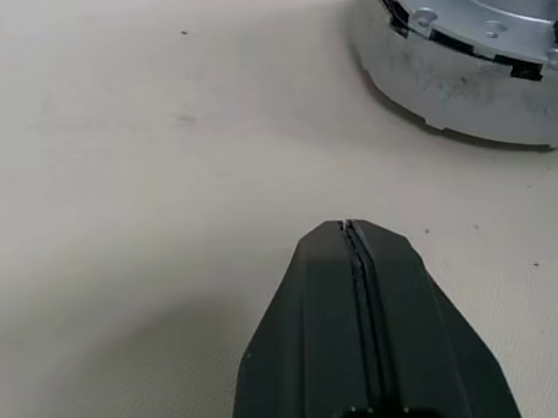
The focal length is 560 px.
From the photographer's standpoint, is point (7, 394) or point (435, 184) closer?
point (7, 394)

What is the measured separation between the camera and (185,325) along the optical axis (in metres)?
0.12

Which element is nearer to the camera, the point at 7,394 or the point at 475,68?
the point at 7,394

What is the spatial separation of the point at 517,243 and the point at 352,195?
43 millimetres

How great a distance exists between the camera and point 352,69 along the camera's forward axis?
0.18 meters

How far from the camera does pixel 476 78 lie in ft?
0.47

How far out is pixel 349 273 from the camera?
0.07 meters

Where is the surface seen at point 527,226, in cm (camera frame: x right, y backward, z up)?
(6.4, -14.2, -0.5)

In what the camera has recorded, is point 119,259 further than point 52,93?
No

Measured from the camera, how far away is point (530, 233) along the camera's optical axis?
140 millimetres

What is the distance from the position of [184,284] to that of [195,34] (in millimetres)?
102

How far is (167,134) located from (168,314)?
0.06m

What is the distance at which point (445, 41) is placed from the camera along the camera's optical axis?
0.14m

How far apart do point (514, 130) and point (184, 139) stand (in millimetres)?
92

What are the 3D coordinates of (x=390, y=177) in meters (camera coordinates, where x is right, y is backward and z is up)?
(0.030, -0.151, 0.009)

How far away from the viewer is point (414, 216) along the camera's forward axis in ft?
0.47

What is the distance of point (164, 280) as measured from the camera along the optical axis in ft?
0.41

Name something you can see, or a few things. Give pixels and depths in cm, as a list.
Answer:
- motor housing [481, 92]: 14.7 cm
